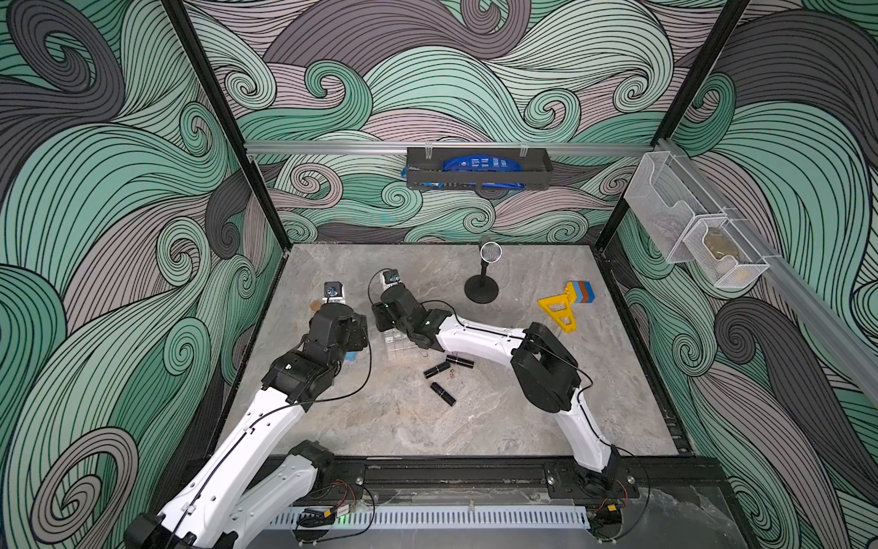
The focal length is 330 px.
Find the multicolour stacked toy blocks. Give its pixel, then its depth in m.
(584, 292), 1.061 m
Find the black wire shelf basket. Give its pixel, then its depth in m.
(429, 169), 0.946 m
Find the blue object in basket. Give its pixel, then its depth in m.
(466, 164), 0.944 m
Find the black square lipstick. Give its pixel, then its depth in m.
(451, 401), 0.853 m
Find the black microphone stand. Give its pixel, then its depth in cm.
(481, 288), 109.2 cm
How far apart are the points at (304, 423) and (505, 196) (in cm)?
90.6
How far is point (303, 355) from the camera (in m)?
0.56
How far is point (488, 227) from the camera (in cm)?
123.3
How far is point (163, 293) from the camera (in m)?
0.70
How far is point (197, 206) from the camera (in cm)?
80.6
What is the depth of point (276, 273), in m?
1.21
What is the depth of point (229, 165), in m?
0.94
